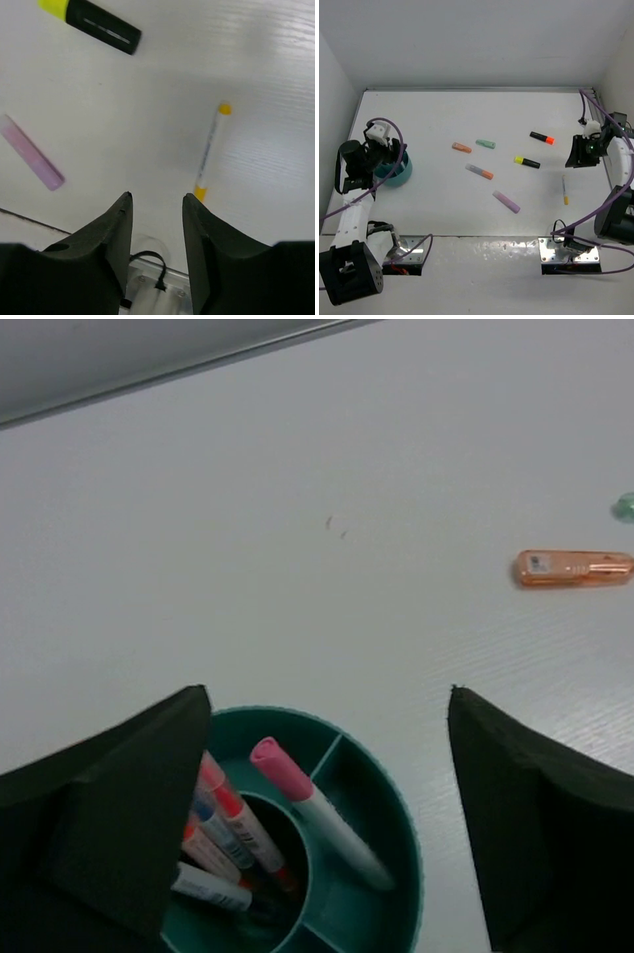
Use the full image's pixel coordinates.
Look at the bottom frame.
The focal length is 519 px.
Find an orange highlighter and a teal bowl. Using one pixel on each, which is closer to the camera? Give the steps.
Orange highlighter: pixel (575, 567), depth ≈ 36.6 cm
Teal bowl: pixel (411, 848), depth ≈ 22.0 cm
Comparison: 22.0 < 36.6
Closer: teal bowl
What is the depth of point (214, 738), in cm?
26.2
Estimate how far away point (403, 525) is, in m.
0.403
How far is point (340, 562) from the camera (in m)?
0.390
